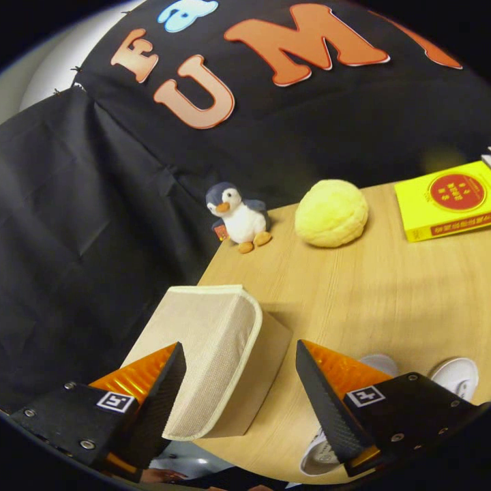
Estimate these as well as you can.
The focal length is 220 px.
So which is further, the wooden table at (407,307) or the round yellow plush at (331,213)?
Farther: the round yellow plush
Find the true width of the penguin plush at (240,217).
5.2 inches or so.
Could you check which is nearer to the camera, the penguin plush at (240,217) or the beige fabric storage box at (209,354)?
The closer one is the beige fabric storage box.
